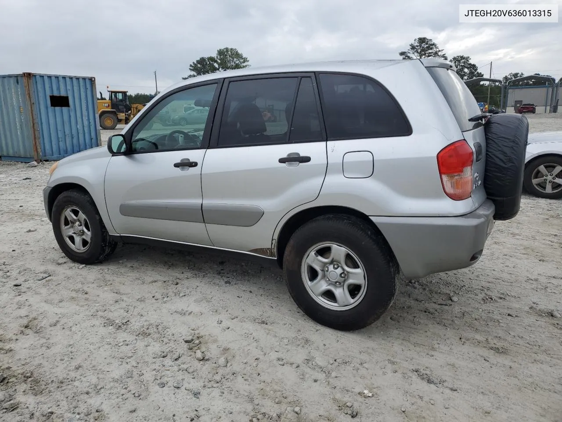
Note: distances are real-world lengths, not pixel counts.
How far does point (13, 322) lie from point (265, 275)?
204cm

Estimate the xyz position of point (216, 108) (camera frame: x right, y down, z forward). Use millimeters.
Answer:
(-513, -814, 3436)

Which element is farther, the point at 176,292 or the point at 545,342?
the point at 176,292

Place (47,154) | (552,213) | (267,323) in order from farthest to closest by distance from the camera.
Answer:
(47,154), (552,213), (267,323)

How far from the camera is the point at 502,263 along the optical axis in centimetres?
428

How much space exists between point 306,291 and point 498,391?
1299mm

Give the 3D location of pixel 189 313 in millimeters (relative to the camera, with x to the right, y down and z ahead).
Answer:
(-707, 788, 3311)

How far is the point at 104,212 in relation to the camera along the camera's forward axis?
13.2ft

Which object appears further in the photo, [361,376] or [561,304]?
[561,304]

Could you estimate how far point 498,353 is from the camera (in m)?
2.78

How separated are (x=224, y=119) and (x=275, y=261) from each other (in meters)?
1.17

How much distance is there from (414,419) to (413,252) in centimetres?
95

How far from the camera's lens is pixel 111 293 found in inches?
145

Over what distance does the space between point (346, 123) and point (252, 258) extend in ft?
4.16

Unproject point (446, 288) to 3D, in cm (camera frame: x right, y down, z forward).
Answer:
(144, 67, 374)

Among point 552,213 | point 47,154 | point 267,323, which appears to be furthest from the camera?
point 47,154

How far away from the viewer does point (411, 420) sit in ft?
7.23

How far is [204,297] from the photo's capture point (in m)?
3.59

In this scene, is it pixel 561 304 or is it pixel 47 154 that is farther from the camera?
pixel 47 154

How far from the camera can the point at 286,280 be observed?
3152mm

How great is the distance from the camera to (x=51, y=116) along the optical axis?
12.8 metres

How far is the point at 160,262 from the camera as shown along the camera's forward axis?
14.5ft

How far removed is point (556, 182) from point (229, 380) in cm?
643
